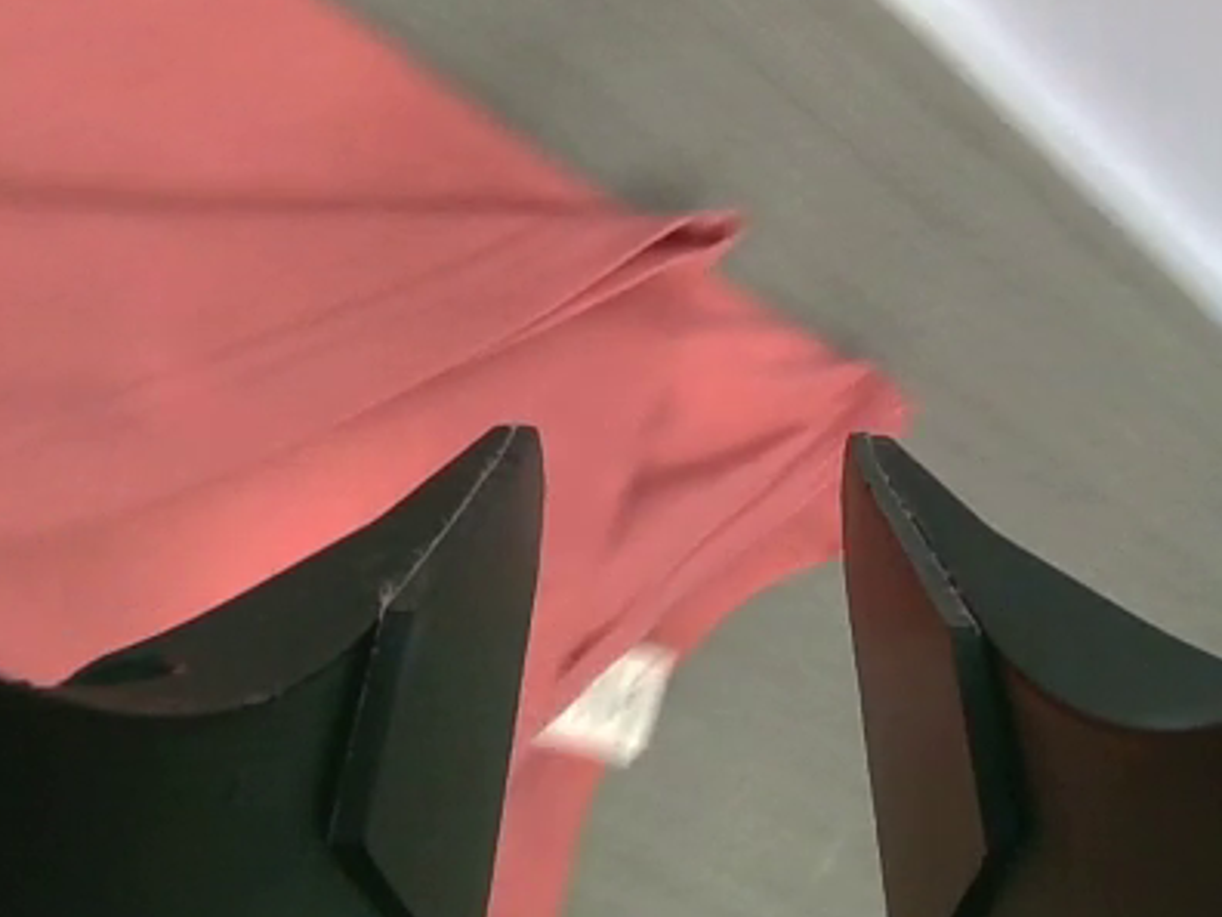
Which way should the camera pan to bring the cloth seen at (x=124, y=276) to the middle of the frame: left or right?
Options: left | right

left

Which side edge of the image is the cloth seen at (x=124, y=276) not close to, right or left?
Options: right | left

right

